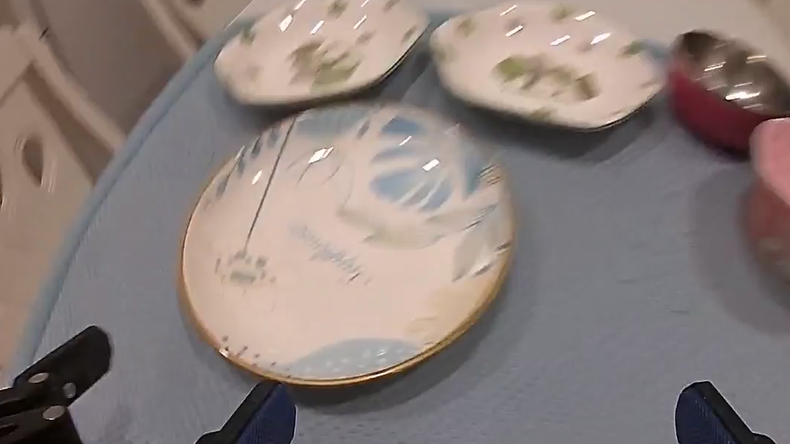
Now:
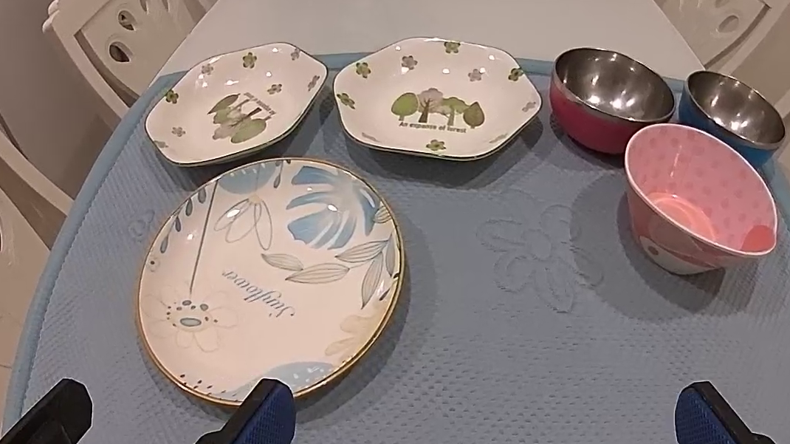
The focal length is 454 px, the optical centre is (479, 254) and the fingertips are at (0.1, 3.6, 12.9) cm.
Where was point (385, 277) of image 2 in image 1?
[486, 248]
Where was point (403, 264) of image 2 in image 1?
[513, 235]
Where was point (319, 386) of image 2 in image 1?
[392, 371]
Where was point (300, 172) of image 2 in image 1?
[389, 124]
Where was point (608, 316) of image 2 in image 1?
[723, 322]
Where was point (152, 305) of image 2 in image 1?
[199, 254]
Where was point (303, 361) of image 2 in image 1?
[376, 338]
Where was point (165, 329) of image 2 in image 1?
[212, 282]
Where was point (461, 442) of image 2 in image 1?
out of view
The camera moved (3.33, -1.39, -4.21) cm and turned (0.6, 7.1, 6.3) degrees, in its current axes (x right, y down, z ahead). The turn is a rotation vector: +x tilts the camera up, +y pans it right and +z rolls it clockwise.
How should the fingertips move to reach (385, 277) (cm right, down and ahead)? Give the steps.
Match in image 1: (486, 248)
Lens distortion: small
With the camera's turn undone = (486, 248) rotated by (-0.6, -7.1, -6.3) degrees = (429, 255)
Shift in x = 429 − 385 = 44 px
Pixels from centre = 429 − 479 = -50 px
Depth = (focal length × move right − pixels from centre × move ahead) ÷ shift = (454 × 3.33 − (-50) × (-4.21)) ÷ 44 = (1511.82 − 210.5) ÷ 44 = 1301.32 ÷ 44 = 29.6 cm
Right of the camera = (x − centre x) × depth ÷ focal length = (385 − 479) × 29.6 ÷ 454 = -6.1 cm
Down from the camera = (y − centre y) × depth ÷ focal length = (277 − 254) × 29.6 ÷ 454 = 1.5 cm
From the fingertips = (right, down, depth) − fingertips = (-6.1, 1.5, 29.6) − (0.1, 3.6, 12.9) = (-6.2, -2.1, 16.7) cm
Is that point where the fingertips would close? no
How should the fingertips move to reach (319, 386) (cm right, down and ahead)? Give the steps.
Match in image 1: (392, 371)
Lens distortion: too large to triangulate
Depth ≈ 23.9 cm
Right of the camera ≈ -9.1 cm
Down from the camera ≈ 7.5 cm
From the fingertips = (right, down, depth) − fingertips = (-9.1, 7.5, 23.9) − (0.1, 3.6, 12.9) = (-9.2, 3.9, 11.0) cm
Is that point where the fingertips would close? no
